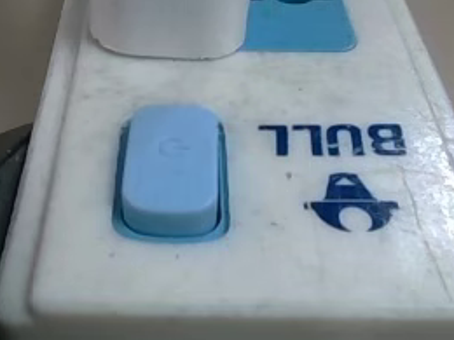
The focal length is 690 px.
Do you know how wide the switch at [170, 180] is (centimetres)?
About 1.1 cm
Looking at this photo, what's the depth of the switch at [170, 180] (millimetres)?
About 77 mm
